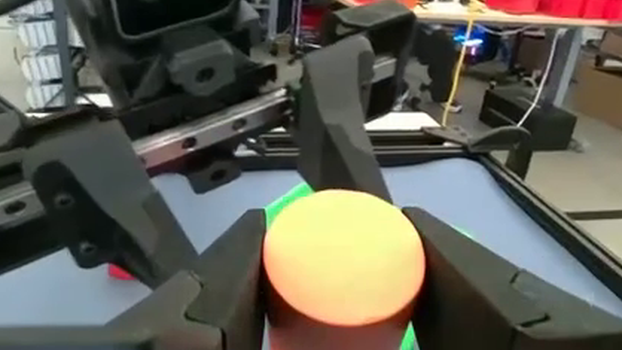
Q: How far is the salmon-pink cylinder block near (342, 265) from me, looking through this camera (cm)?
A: I'd say 8.2 cm.
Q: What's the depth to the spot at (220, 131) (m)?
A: It's roughly 0.180 m from the lens.
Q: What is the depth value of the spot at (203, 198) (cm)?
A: I'd say 49.4 cm.
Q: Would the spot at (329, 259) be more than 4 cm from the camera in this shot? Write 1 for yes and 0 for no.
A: 1
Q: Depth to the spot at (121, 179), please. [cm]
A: Maybe 13.6 cm.
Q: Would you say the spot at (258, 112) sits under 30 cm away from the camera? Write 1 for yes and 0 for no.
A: 1
